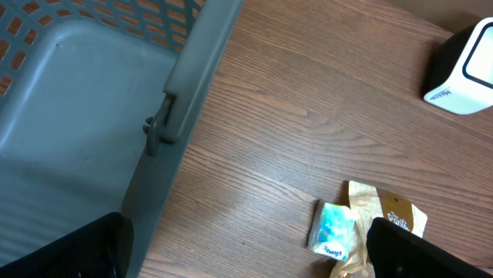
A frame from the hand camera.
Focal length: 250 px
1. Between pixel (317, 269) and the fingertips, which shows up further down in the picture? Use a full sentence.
Pixel (317, 269) is further down in the picture.
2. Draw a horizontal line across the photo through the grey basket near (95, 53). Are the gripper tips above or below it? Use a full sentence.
In the photo, the gripper tips are below the grey basket near (95, 53).
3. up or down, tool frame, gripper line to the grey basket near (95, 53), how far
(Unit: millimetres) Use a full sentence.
In the wrist camera image, the vertical offset of the grey basket near (95, 53) from the gripper's pointing line is 24 mm up.
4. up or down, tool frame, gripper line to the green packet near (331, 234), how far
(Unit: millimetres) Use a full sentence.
In the wrist camera image, the vertical offset of the green packet near (331, 234) from the gripper's pointing line is 200 mm down.
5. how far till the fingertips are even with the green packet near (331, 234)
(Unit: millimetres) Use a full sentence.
In the pointing direction, the distance still to close between the jaws and the green packet near (331, 234) is 185 mm.
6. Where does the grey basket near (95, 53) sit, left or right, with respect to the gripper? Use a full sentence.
The grey basket near (95, 53) is positioned to the gripper's left.
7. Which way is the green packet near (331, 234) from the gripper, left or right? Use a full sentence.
From the hand's current position, the green packet near (331, 234) is to the right.
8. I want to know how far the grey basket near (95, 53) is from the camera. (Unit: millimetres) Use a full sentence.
The distance between the lens and the grey basket near (95, 53) is 377 mm.
